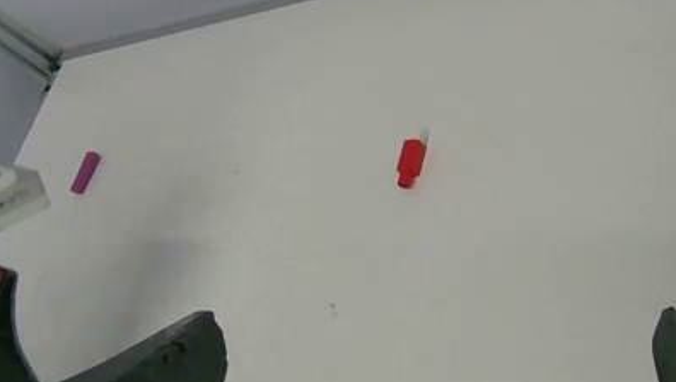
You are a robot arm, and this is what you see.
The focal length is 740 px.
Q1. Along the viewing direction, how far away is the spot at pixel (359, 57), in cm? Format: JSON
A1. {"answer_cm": 59.9}

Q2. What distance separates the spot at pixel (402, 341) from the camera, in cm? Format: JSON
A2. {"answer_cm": 44.2}

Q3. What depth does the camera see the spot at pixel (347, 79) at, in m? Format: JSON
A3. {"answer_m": 0.593}

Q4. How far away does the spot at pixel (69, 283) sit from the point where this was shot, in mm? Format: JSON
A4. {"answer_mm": 672}

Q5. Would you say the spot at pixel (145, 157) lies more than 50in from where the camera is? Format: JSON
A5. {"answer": false}

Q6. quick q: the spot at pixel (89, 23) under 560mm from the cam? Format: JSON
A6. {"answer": false}

